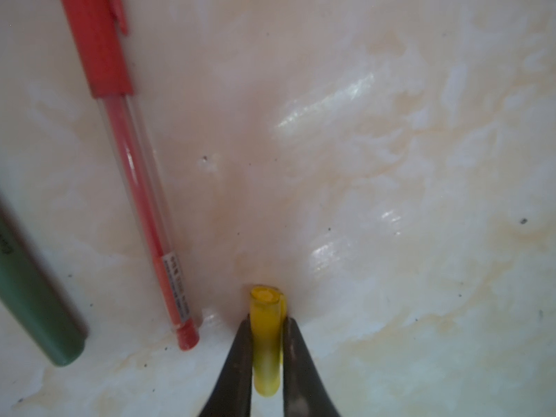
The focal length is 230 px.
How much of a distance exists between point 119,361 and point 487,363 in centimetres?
16.8

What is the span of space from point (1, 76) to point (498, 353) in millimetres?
218

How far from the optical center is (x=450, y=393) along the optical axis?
12.4cm

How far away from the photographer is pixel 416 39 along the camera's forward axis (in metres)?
0.074

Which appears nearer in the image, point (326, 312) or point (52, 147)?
point (52, 147)

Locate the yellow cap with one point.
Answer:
[266, 325]

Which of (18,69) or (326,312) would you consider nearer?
(18,69)

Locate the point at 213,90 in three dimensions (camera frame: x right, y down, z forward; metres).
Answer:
(-0.020, -0.035, 0.071)

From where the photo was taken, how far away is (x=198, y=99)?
7.1 cm

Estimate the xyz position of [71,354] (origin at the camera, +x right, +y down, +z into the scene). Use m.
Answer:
(-0.076, 0.050, 0.084)

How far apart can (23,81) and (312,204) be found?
96 millimetres

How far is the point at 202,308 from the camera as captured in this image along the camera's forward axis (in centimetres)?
9.3

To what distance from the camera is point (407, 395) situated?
12.1cm

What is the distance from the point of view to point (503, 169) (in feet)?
0.299

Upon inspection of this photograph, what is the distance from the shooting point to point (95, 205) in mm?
76

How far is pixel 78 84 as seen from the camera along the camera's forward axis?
6.6cm
